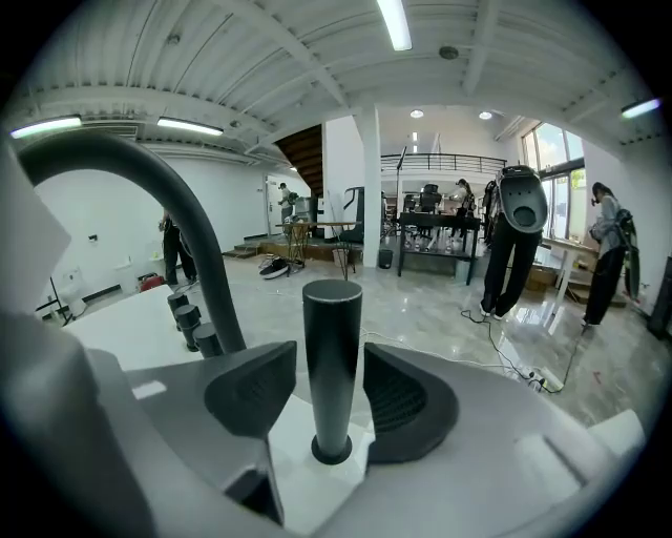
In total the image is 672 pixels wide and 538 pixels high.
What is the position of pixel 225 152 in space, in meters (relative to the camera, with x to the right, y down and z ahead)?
(-2.648, -2.749, 2.937)

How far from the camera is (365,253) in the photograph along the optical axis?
2.557 m

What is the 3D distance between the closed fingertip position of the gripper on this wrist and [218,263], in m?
0.105

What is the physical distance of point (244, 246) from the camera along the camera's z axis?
3991 millimetres

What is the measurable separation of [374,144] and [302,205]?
249.0 centimetres

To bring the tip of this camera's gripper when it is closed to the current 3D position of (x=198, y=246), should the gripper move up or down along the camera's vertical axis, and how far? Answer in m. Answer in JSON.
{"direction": "up", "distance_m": 0.068}

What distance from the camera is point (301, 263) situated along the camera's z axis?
270.7cm

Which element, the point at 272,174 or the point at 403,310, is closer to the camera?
the point at 403,310

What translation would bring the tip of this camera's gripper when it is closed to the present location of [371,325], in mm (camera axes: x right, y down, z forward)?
(301, 418, 1091)

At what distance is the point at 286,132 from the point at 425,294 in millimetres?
3858

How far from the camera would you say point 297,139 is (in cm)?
311.0

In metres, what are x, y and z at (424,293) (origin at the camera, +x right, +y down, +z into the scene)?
(1.011, 0.312, 1.622)

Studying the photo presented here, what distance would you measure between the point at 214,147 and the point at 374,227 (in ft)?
14.310

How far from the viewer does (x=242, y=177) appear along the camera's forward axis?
392.5 cm

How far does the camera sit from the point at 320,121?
7.749 feet

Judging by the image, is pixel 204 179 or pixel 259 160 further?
pixel 259 160

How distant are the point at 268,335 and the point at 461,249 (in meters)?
2.691

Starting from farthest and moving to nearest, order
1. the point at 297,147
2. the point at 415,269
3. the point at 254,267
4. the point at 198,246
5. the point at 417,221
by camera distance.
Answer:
the point at 297,147
the point at 254,267
the point at 415,269
the point at 417,221
the point at 198,246

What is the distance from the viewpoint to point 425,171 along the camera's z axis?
6046mm

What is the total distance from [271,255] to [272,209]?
2369 mm

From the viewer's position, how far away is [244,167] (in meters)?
3.898

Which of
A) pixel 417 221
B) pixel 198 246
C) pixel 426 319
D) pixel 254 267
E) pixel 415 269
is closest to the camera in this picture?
pixel 198 246

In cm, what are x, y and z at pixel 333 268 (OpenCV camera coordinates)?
(-1.2, 4.4, 254.8)

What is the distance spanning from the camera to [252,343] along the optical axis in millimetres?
1042

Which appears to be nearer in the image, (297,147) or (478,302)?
(478,302)

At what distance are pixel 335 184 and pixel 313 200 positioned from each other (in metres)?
1.169

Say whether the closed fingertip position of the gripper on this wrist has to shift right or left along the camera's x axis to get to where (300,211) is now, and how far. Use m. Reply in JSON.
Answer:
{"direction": "left", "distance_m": 0.895}
